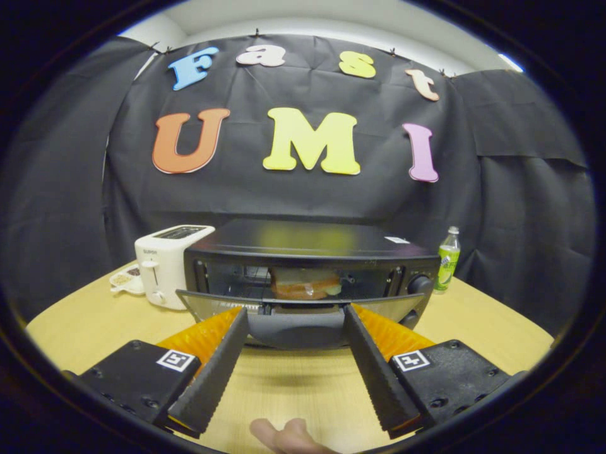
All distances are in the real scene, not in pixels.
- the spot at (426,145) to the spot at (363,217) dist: 48.2 centimeters
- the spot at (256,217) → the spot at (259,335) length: 51.8 centimeters
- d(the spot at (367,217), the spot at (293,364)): 57.1 centimeters
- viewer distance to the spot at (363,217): 66.7 centimeters
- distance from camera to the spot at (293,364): 20.9 centimeters
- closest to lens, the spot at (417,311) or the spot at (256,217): the spot at (417,311)
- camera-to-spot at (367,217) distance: 66.9 centimeters
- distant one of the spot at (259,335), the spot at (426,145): the spot at (426,145)
